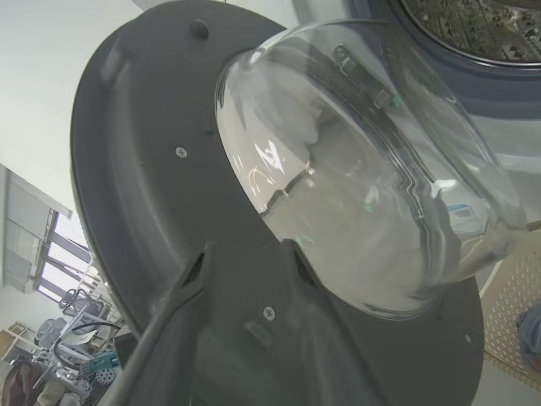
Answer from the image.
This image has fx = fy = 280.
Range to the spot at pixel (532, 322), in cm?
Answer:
Approx. 42.3 centimeters
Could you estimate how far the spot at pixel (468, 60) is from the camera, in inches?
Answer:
Approx. 14.4 inches
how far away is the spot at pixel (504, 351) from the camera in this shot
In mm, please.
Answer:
Approx. 460 millimeters
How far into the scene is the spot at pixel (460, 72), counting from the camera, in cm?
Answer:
Approx. 37.0 centimeters
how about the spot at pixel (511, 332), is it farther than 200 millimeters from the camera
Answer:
Yes
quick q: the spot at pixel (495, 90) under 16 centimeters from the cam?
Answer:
No
